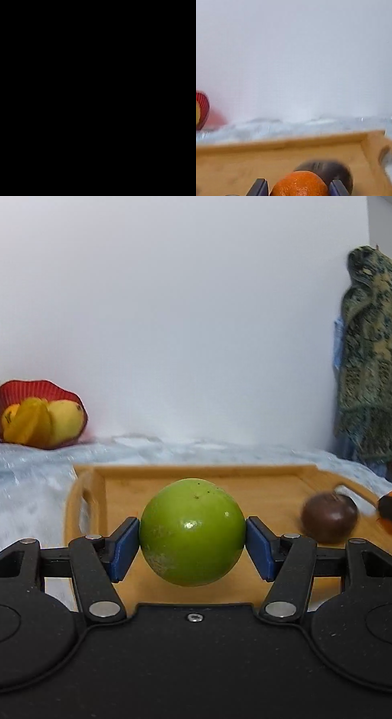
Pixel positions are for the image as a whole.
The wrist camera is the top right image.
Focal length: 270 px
distance from the point at (271, 86) to the point at (333, 2) (cm) ... 28.9
larger camera distance the point at (239, 183) or the point at (250, 24) ... point at (250, 24)
the point at (333, 2) observed depth (cm) ... 69.5
